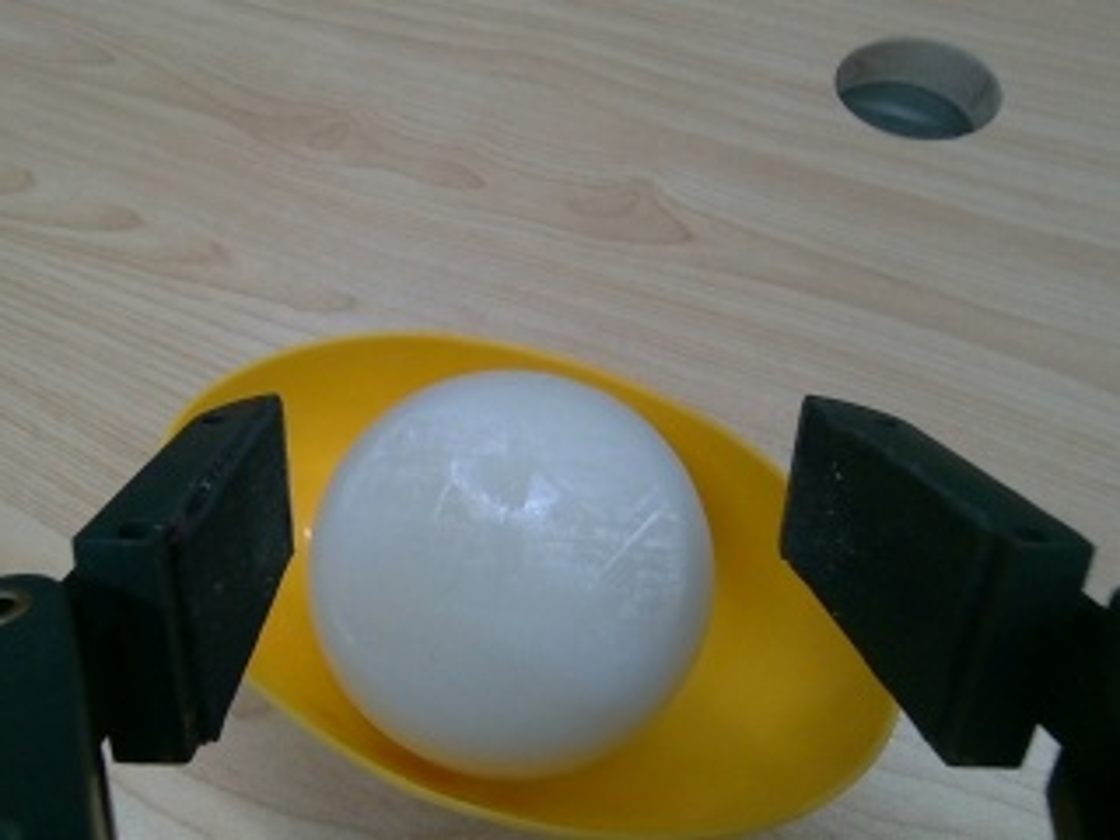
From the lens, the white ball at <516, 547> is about 0.113 m away.
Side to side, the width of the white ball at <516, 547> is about 0.062 m.
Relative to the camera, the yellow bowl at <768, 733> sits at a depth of 0.118 m.
